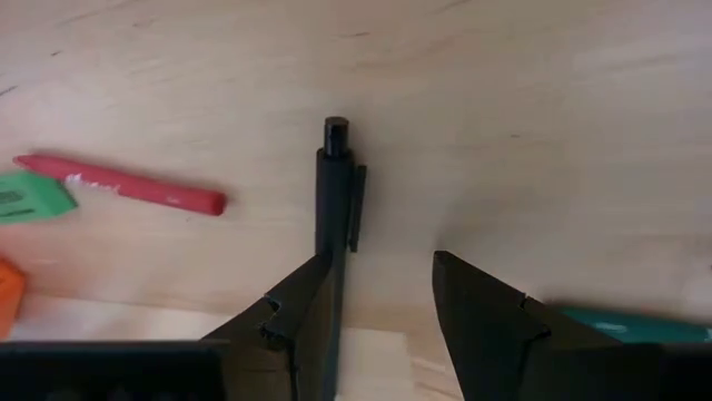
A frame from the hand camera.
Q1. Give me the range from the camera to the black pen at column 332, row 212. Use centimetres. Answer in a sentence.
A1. The camera sees the black pen at column 332, row 212 at a depth of 10.5 centimetres.

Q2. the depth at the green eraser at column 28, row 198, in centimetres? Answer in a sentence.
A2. The green eraser at column 28, row 198 has a depth from the camera of 14.9 centimetres.

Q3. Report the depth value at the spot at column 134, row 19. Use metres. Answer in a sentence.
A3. The camera is separated from the spot at column 134, row 19 by 0.096 metres.

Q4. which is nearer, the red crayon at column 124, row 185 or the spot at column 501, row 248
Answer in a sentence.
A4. Depth-wise, of the red crayon at column 124, row 185 and the spot at column 501, row 248, the nearer is the spot at column 501, row 248.

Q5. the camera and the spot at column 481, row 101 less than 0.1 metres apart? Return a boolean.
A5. True

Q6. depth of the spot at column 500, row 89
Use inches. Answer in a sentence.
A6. From where the picture was taken, the spot at column 500, row 89 is about 3.1 inches away.

